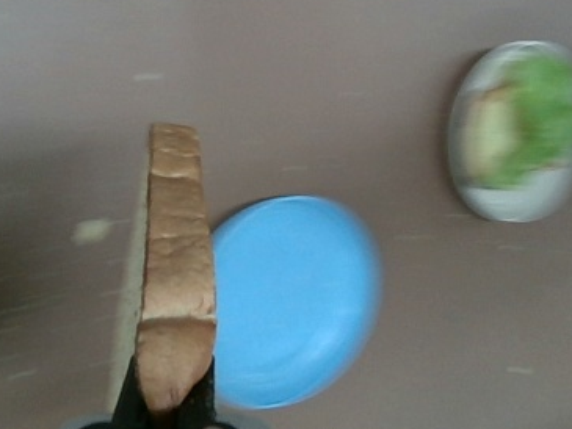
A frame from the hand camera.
the slice width across (centimetres): 2
the beige plate depth from viewpoint (centimetres): 64
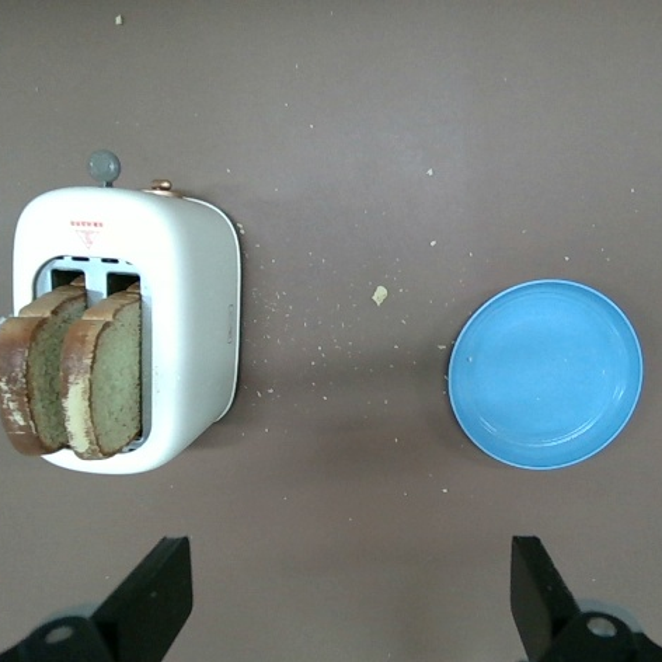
the blue plate width across (centimetres): 20
the blue plate depth from viewpoint (centimetres): 57
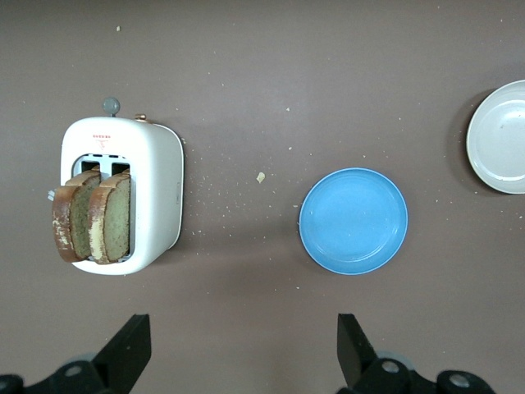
the white toaster depth from viewpoint (centimetres): 45
